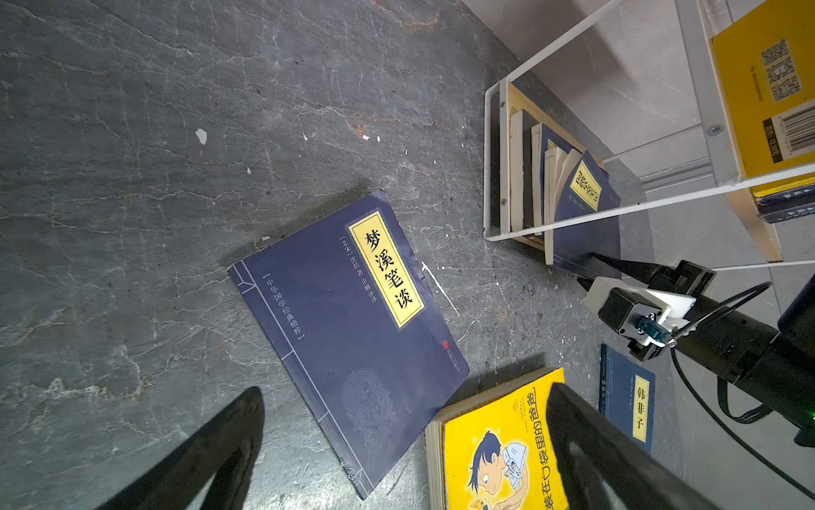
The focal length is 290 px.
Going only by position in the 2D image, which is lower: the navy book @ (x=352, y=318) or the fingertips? The fingertips
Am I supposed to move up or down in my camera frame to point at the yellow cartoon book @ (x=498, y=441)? Down
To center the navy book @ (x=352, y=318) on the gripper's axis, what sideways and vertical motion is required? 41 mm left; 65 mm down
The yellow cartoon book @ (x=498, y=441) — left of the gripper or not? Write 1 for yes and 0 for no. 0
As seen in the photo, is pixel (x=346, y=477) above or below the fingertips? Below
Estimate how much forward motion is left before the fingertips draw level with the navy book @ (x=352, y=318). 118 mm
